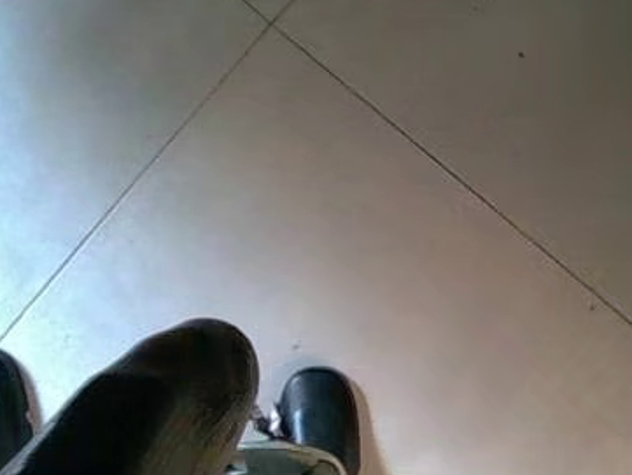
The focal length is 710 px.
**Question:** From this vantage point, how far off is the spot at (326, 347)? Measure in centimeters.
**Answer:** 63.3cm.

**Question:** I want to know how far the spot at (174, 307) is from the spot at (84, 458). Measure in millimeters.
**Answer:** 589mm.

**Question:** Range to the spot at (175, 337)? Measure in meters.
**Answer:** 0.095m.

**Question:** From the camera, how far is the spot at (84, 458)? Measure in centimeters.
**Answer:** 6.6cm.

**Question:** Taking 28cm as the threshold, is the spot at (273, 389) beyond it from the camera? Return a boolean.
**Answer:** True

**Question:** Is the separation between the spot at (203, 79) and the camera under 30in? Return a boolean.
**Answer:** True

